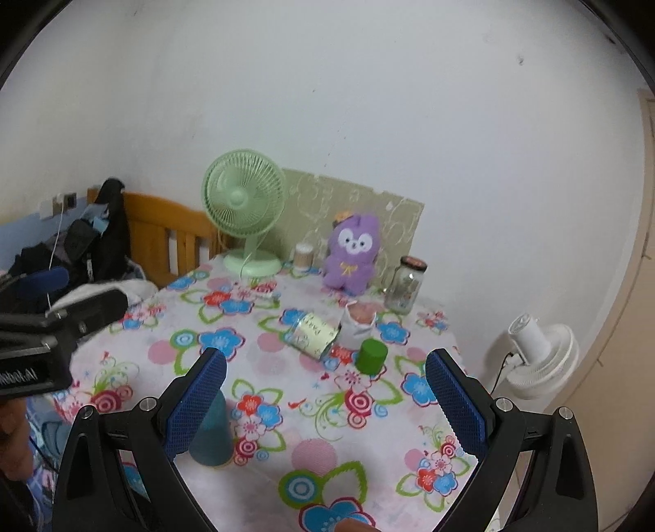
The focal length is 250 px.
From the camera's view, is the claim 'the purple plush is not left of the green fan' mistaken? no
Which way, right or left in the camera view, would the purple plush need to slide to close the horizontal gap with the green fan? left
